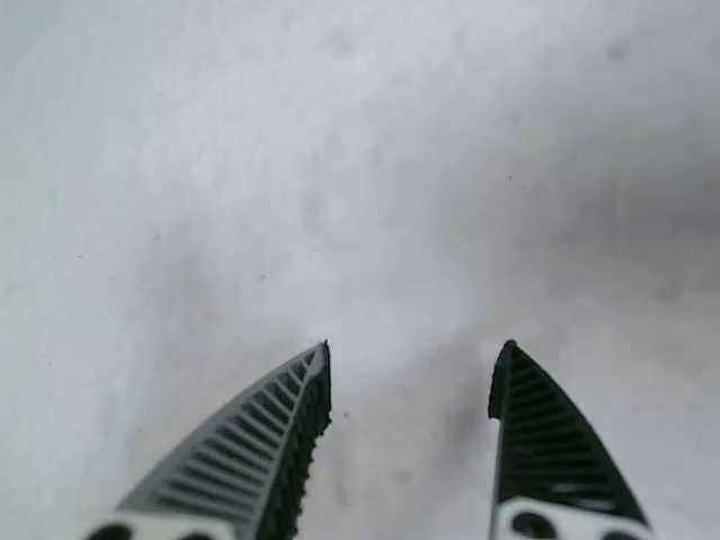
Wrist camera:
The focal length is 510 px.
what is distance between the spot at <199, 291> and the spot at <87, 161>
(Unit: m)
Around 0.084 m, point to point.

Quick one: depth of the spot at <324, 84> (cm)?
It's about 17.6 cm away.

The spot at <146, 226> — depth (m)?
Looks like 0.195 m.

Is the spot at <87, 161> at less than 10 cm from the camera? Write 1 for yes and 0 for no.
0

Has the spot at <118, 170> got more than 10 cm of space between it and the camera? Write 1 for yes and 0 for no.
1

